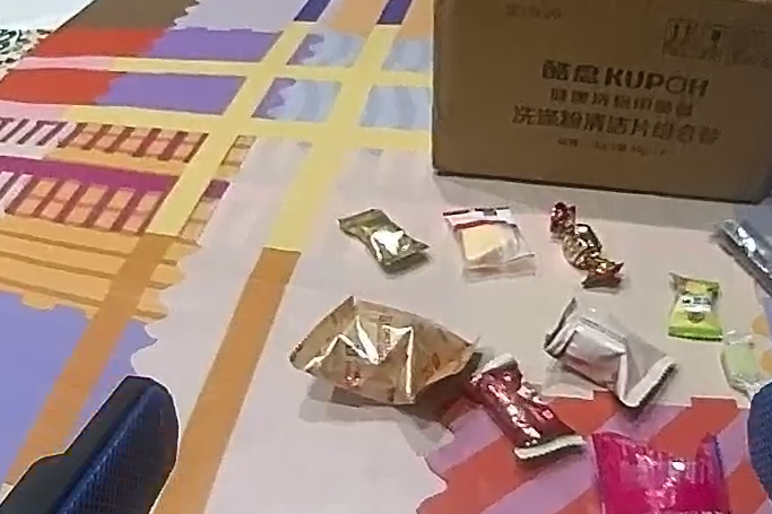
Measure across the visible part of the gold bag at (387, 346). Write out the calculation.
Physical size ≈ 4.9 cm
Edges: (368, 405), (399, 310)
Apparent size = √((399 − 368)² + (405 − 310)²) = 100 px
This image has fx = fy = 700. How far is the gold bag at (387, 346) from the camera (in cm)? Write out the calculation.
Distance = focal length × physical size ÷ apparent size = 700 × 4.9 ÷ 100 = 34.3 cm
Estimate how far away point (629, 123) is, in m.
0.428
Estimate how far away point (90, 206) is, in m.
0.441
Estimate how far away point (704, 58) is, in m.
0.392
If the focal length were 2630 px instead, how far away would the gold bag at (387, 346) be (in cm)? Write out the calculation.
Distance = focal length × physical size ÷ apparent size = 2630 × 4.9 ÷ 100 = 128.9 cm
